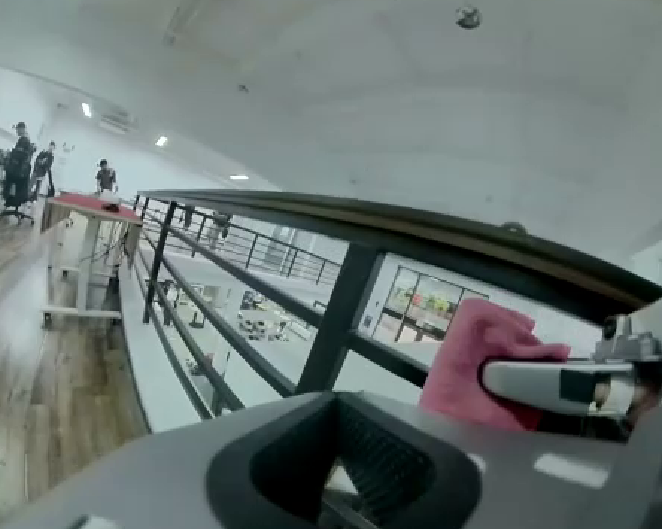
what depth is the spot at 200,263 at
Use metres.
About 3.69 m.
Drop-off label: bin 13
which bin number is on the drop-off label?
The drop-off label says bin 13.
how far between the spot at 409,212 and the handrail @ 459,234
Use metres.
About 0.08 m.
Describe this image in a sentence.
A wide-angle, tilted view from an upper level with a dark railing overlooking a bright floor below, with a gripper holding a pink cloth on the right and a few people near a red-topped table on the left.
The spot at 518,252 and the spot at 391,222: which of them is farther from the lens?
The spot at 391,222.
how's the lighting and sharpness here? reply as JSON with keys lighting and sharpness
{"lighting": "bright indoor", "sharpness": "somewhat soft"}
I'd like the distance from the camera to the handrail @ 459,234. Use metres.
About 0.25 m.
